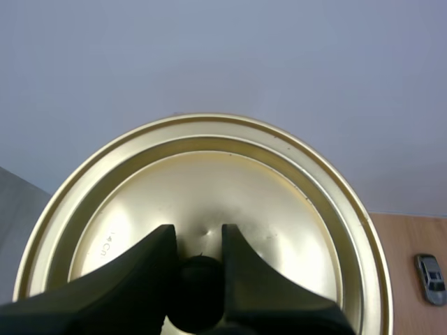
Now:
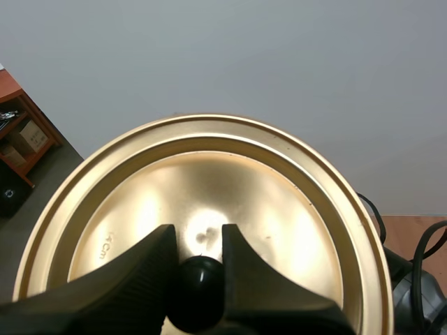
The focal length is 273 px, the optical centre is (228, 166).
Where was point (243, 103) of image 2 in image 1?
[227, 48]
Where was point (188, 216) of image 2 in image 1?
moved
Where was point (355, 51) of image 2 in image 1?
out of view
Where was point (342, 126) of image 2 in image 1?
[408, 110]
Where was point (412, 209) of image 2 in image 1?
[435, 211]
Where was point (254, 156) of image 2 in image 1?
moved
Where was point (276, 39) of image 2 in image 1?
out of view
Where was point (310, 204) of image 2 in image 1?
moved
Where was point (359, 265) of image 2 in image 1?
moved
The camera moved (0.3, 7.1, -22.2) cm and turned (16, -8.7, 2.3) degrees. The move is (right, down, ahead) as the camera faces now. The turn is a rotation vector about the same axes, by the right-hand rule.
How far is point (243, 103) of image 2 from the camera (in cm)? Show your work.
Match in image 1: (227, 48)
Lens distortion: small
Without the rotation = (227, 48) rotated by (-16, 8.7, -2.3) degrees = (265, 129)
Parallax in y = 129 - 103 = 26 px
Pixels from centre = 129 - 166 = -37 px
Depth = (focal length · move down - pixels from centre · move ahead) / parallax = (273 · 7.1 - (-37) · (-22.2)) / 26 = (1938.3 - 821.4) / 26 = 1116.9 / 26 = 43.0 cm
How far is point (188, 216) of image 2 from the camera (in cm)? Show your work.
Match in image 1: it moved, so can't triangulate
Depth ≈ 14.6 cm
